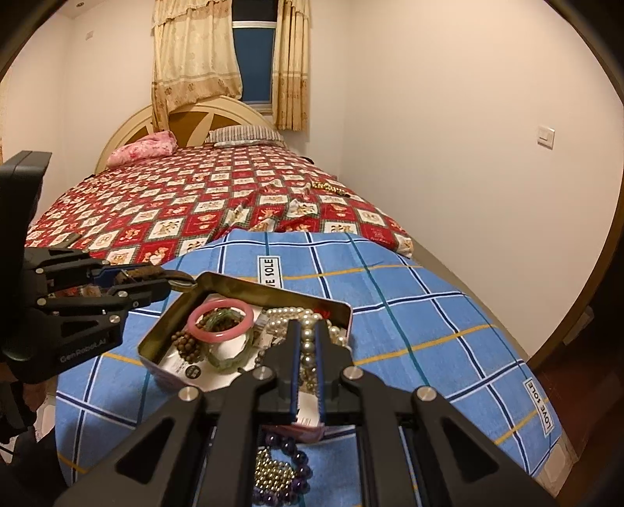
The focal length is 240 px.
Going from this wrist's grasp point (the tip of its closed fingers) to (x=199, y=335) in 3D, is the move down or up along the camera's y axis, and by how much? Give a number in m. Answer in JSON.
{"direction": "down", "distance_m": 0.035}

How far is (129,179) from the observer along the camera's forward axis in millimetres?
995

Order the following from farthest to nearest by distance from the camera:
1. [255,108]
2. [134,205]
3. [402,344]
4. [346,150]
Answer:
[346,150], [255,108], [134,205], [402,344]

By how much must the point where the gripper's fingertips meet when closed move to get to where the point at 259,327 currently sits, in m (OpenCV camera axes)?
(-0.056, 0.039, 0.154)

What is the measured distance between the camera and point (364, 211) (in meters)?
0.64

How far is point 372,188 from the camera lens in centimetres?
190.9

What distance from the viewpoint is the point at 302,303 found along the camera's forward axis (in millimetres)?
280

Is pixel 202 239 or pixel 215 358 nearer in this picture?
pixel 215 358

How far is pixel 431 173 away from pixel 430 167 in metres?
0.04

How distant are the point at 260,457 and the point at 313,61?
265.9cm

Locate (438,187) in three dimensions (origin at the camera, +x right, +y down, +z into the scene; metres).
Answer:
(0.808, -0.470, 1.216)

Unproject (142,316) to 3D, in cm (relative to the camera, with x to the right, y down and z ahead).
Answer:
(-22.1, 7.0, 26.8)

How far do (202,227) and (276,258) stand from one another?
0.22 m

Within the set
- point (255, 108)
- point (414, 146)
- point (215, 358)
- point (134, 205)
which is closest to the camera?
point (215, 358)

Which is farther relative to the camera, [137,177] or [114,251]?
[137,177]

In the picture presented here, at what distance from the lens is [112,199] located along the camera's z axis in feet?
2.35

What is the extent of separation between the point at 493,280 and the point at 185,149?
2440 millimetres

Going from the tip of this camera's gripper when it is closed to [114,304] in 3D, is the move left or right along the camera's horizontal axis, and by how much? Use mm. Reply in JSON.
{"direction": "left", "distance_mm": 120}

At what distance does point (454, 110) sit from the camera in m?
0.93

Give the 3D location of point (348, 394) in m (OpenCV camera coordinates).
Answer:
(0.014, 0.042, 0.069)

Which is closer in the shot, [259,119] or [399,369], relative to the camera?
[399,369]

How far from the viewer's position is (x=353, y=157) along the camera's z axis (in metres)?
2.09

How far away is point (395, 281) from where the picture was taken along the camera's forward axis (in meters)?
0.35

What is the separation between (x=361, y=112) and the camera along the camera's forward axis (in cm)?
178.5

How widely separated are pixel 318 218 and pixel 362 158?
5.682 feet

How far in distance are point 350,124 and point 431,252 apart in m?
1.49

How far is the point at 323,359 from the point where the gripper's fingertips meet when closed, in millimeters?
43
